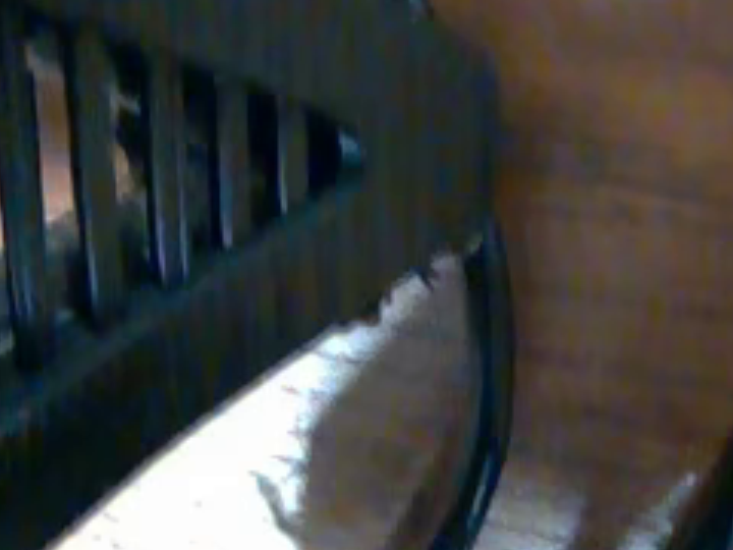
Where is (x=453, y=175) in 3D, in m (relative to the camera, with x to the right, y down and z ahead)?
(0.007, -0.008, 0.080)

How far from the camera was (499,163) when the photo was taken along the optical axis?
0.310 feet

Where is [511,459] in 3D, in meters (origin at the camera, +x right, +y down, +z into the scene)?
(0.015, 0.019, 0.099)

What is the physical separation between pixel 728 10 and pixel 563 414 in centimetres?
4.0

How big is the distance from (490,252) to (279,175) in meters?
0.030

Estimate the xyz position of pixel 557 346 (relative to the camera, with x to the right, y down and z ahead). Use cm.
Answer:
(1.9, 0.7, 9.6)

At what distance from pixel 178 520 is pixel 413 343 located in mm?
37

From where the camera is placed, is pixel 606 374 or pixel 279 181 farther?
pixel 606 374

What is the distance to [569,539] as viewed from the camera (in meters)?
0.099

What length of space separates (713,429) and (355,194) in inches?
1.71

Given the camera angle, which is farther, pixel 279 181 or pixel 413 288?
pixel 413 288

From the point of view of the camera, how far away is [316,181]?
0.075 m

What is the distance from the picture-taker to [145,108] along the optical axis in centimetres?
6.5

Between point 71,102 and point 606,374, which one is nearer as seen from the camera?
point 71,102

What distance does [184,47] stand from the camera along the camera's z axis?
0.062 metres

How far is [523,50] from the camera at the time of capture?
0.092 m

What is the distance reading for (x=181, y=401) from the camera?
0.067 m

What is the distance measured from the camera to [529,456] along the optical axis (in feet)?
0.324

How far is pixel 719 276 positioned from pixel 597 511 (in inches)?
1.04

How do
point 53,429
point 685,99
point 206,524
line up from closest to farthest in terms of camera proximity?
point 53,429, point 685,99, point 206,524

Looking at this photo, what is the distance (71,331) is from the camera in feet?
0.210

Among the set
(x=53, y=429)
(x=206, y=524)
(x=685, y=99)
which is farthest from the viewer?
(x=206, y=524)
